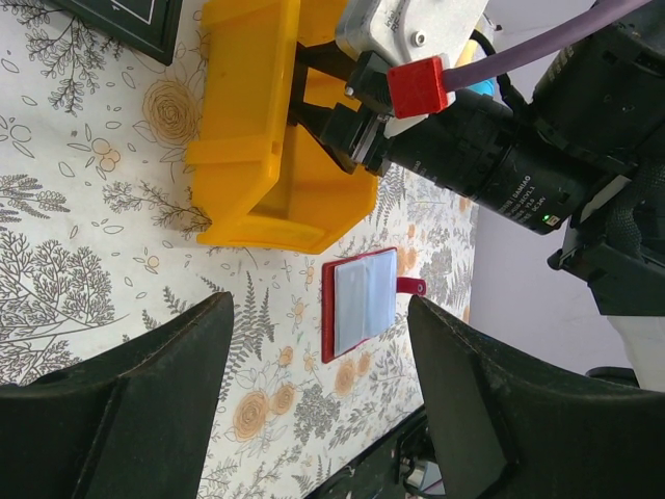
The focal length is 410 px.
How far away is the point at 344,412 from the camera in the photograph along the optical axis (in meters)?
0.460

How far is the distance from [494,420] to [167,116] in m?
0.245

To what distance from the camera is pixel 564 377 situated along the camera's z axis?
0.244ft

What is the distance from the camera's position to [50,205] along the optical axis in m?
0.201

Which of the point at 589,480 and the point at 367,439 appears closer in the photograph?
the point at 589,480

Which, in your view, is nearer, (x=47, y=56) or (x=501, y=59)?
(x=501, y=59)

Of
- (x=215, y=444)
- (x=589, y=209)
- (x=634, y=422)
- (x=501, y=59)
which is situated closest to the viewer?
(x=634, y=422)

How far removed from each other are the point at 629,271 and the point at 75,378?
245 millimetres

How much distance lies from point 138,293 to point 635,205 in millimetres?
277

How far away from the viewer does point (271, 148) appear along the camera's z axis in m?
0.213

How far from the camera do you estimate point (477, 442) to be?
0.082 m

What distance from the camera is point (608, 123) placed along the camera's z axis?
0.180m

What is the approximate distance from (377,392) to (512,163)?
388mm

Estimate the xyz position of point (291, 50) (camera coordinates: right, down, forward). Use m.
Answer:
(-0.018, -0.109, 0.217)

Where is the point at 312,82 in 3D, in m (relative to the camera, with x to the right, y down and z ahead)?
(-0.010, -0.140, 0.333)

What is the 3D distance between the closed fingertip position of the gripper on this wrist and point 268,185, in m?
0.092

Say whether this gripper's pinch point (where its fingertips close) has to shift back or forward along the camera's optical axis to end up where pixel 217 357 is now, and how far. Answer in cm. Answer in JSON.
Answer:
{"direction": "back", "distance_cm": 2.2}

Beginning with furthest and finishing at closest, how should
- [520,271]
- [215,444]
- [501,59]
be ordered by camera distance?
[520,271]
[215,444]
[501,59]

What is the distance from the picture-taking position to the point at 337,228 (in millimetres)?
319

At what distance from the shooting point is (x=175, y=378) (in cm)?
9.1

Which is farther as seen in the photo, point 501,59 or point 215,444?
point 215,444

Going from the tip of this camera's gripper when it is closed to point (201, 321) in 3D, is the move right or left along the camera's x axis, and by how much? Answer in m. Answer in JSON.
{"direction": "left", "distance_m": 0.032}

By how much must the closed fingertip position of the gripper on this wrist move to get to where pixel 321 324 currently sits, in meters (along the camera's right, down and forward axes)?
(-0.001, 0.054, 0.259)

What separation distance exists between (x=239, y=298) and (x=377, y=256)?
0.694 ft

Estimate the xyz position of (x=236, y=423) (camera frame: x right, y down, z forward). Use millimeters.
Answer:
(-70, 135, 321)

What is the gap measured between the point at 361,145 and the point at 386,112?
0.023 m

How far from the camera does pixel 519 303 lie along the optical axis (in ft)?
2.789
